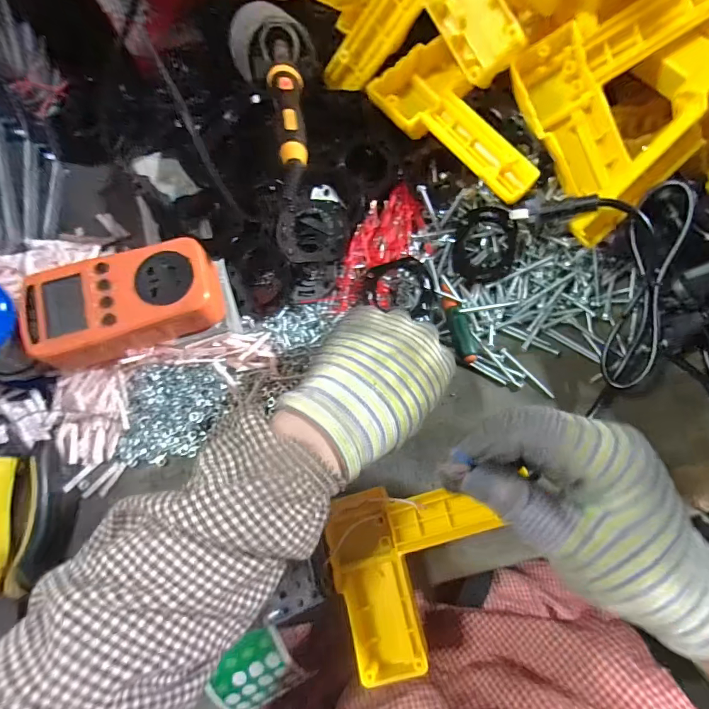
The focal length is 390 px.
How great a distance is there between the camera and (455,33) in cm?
31.0

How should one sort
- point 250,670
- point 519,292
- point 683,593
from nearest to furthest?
point 683,593
point 250,670
point 519,292

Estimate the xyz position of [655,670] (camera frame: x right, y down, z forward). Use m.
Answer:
(0.168, 0.177, 0.193)

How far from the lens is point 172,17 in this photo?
15.25 inches

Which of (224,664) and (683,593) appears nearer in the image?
(683,593)

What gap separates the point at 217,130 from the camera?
34.0 cm

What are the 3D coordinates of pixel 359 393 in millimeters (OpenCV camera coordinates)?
(4, 23, 223)

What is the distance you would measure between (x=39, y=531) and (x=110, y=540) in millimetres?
126

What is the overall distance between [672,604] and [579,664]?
0.339 ft

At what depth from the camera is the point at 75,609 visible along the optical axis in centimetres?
16.2

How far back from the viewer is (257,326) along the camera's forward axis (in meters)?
0.33

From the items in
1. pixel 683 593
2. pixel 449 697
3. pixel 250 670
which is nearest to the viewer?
pixel 683 593

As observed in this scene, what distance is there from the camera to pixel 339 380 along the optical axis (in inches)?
8.93

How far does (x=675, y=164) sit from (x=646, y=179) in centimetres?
2.0

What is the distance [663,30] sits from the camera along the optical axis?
27.4 centimetres

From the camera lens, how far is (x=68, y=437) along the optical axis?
12.43 inches

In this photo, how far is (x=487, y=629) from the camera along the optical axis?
0.27 metres

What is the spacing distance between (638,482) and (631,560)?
0.03 m

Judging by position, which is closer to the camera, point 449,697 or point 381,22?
point 449,697

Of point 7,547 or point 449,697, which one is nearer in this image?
point 449,697

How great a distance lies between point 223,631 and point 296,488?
0.07 meters

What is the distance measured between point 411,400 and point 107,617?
172 mm

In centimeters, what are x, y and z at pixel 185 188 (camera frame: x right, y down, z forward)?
(-13.8, -13.6, 35.4)
